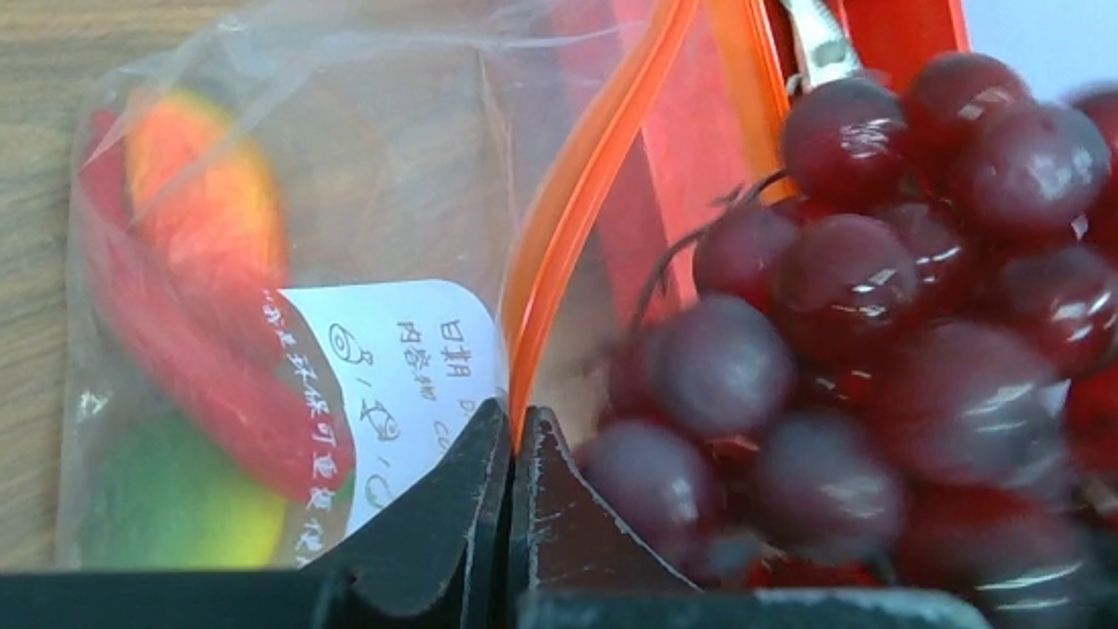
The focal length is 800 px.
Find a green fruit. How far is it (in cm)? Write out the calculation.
Location: (172, 505)
Edge pixels: (92, 491), (269, 491)
Apparent span = 269 - 92 = 177 px
Physical span ≈ 6.5 cm
Distance from the camera = focal length * physical span / apparent span = 800 * 6.5 / 177 = 29.4 cm
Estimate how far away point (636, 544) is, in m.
0.083
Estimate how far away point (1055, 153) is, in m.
0.113
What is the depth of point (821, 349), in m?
0.128
